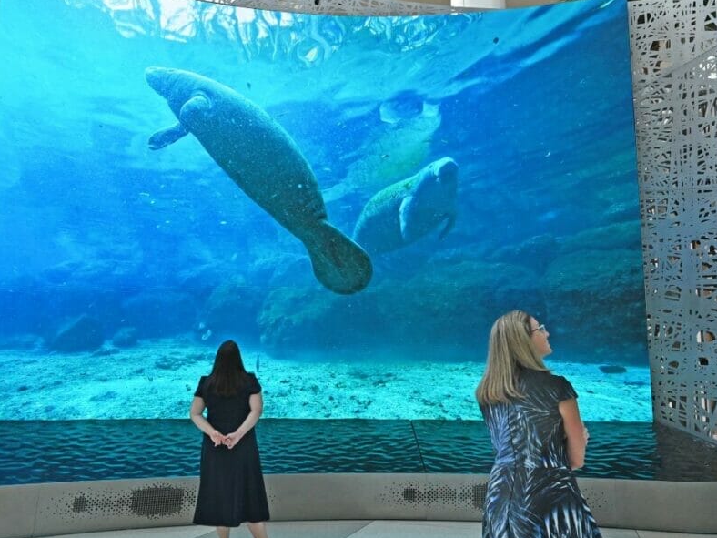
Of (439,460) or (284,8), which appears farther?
(284,8)

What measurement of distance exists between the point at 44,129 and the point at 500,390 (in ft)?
32.7

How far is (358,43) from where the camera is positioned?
11007mm

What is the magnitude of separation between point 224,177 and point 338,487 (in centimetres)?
839

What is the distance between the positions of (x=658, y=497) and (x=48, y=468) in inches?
192

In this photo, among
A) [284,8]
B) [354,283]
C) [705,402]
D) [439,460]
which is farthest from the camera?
[354,283]

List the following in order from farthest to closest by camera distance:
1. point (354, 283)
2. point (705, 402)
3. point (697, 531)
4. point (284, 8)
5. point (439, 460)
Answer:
point (354, 283) > point (284, 8) > point (705, 402) > point (439, 460) > point (697, 531)

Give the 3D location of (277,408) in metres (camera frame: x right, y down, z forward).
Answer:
(-1.52, 2.59, 11.61)

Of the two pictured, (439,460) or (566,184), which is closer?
(439,460)

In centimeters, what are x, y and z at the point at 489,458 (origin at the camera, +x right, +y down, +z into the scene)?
(123, 178, 604)

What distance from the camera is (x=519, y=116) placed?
10836mm

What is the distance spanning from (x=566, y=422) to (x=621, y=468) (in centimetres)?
369

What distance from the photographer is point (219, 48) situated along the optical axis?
11.3m

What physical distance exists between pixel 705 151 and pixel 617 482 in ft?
13.7

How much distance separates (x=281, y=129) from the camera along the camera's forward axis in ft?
36.3

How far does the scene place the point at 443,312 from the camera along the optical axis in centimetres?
1109

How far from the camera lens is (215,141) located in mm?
10769

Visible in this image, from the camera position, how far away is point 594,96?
9.69m

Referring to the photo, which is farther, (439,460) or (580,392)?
(580,392)

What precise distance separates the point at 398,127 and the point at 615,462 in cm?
766

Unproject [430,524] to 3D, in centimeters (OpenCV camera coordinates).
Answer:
(57, 203, 507)

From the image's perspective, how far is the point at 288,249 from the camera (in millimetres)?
11965

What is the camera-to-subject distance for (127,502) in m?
4.78
